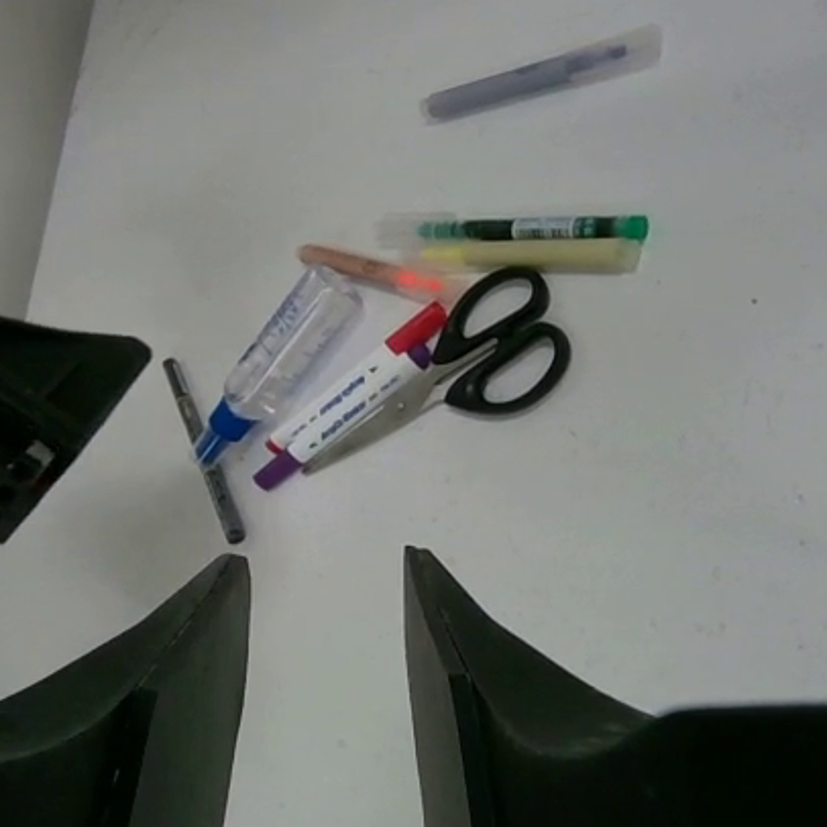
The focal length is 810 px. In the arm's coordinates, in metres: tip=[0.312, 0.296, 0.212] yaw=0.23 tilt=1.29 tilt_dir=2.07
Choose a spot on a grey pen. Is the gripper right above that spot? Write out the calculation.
Grey pen: at (216, 483)
Spot straight below the gripper: (696, 636)
Gap right in the image ≈ -0.252 m
Gap up in the image ≈ 0.103 m
Image right, in the arm's axes = (cos(yaw), sin(yaw)) = (cos(0.23), sin(0.23)) = (0.974, 0.228)
Image up, in the arm's axes = (-sin(yaw), cos(yaw)) = (-0.228, 0.974)
Move = gap right * image right + gap up * image up = -0.252 * (0.974, 0.228) + 0.103 * (-0.228, 0.974) = (-0.269, 0.043) m
Goal = tip + move = (0.312, 0.296) + (-0.269, 0.043) = (0.043, 0.339) m
Length of the move = sqrt((-0.269)^2 + 0.043^2) = 0.272 m
Lined up (within 0.02 m)? 0.272 >= 0.02, so no
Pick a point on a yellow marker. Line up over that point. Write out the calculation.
Yellow marker: at (591, 255)
Spot straight below the gripper: (696, 636)
Gap right in the image ≈ -0.014 m
Gap up in the image ≈ 0.150 m
Image right, in the arm's axes = (cos(yaw), sin(yaw)) = (cos(0.23), sin(0.23)) = (0.974, 0.228)
Image up, in the arm's axes = (-sin(yaw), cos(yaw)) = (-0.228, 0.974)
Move = gap right * image right + gap up * image up = -0.014 * (0.974, 0.228) + 0.150 * (-0.228, 0.974) = (-0.048, 0.143) m
Goal = tip + move = (0.312, 0.296) + (-0.048, 0.143) = (0.264, 0.439) m
Length of the move = sqrt((-0.048)^2 + 0.143^2) = 0.151 m
Already lined up (within 0.02 m)? 0.151 >= 0.02, so no
